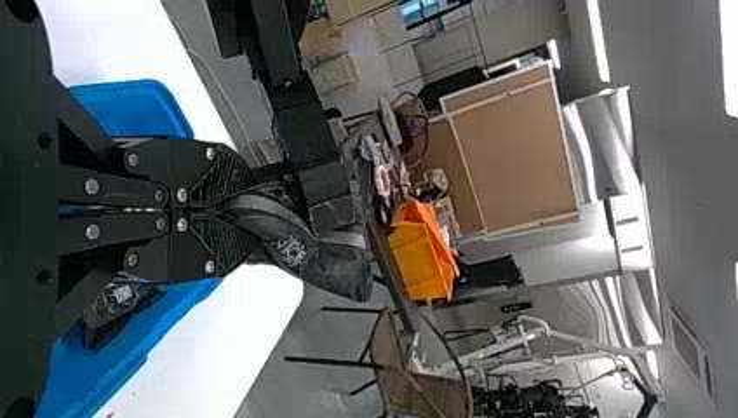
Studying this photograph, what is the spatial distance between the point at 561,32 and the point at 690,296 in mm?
3378

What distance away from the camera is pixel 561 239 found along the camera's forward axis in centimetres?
472.5

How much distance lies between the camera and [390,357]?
1.86 metres

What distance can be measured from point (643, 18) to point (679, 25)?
0.50 m

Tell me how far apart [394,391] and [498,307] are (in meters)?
3.38

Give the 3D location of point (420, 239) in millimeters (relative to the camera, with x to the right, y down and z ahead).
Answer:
(160, 111, 1313)

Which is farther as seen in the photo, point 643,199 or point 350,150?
point 643,199

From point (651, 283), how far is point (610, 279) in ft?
1.39

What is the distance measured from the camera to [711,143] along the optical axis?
2771 mm

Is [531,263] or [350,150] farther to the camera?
[531,263]

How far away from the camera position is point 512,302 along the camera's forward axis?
482.7 centimetres

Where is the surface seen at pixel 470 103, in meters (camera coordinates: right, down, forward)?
(0.812, -0.874, 3.175)

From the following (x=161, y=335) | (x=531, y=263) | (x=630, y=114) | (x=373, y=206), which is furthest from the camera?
(x=531, y=263)

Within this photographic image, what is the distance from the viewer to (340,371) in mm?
2279

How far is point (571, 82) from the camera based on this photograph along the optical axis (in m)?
4.98

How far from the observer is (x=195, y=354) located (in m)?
0.48

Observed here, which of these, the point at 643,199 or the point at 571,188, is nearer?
the point at 571,188

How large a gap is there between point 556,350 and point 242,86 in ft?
14.54

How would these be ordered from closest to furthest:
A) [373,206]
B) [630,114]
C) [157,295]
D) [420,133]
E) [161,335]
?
[161,335], [157,295], [373,206], [420,133], [630,114]

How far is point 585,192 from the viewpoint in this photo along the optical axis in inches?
157.97

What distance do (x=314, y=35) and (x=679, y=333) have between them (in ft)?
15.66

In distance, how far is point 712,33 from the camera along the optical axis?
250.1 centimetres

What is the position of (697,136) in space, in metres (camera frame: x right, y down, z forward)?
(2.504, -0.549, 2.904)
